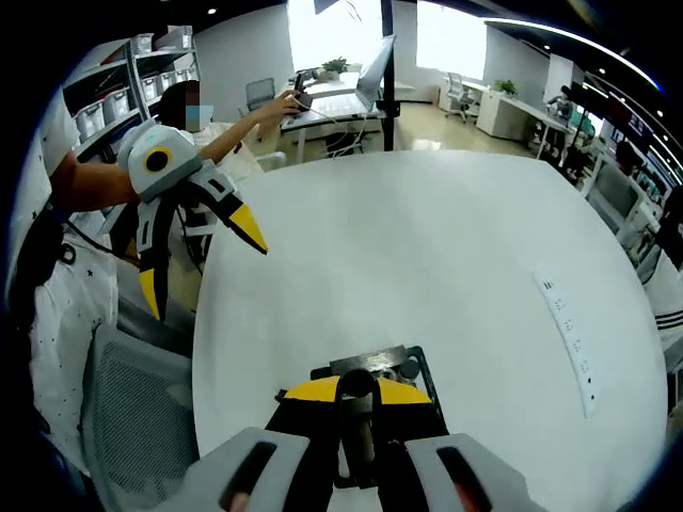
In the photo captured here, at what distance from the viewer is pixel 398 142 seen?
2220mm

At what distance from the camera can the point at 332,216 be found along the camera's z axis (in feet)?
1.354

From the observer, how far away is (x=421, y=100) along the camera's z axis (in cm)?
336.0

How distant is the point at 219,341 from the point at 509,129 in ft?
13.612

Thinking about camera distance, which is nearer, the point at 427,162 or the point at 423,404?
the point at 423,404

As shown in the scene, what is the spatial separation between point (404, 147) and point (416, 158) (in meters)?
1.929

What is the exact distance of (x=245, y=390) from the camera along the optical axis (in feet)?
0.782

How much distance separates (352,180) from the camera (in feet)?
1.582

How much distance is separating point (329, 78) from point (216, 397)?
2984 millimetres

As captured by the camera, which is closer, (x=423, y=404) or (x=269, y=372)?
(x=423, y=404)

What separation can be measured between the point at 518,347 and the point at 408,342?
17.1 cm

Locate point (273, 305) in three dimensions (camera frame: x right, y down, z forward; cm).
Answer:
(-11.1, 4.9, 30.9)

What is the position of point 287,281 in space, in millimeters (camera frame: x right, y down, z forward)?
(-96, 14, 333)

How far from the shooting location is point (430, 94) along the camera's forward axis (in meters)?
3.225

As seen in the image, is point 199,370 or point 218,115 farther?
point 218,115

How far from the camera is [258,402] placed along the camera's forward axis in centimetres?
23.0

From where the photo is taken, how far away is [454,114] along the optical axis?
3.157 metres

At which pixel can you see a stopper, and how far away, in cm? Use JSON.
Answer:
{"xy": [356, 385], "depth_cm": 11.7}
